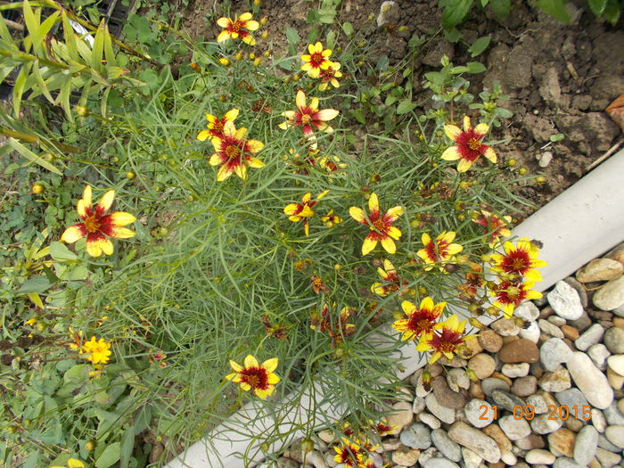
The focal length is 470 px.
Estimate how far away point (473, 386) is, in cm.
38.9
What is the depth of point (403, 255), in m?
0.330
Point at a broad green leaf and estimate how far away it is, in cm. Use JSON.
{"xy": [33, 156], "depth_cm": 29.0}
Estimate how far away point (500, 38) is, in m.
0.397
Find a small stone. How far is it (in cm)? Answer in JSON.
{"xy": [590, 381], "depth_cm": 36.4}
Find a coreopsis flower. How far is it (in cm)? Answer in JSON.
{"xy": [99, 224], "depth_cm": 28.5}
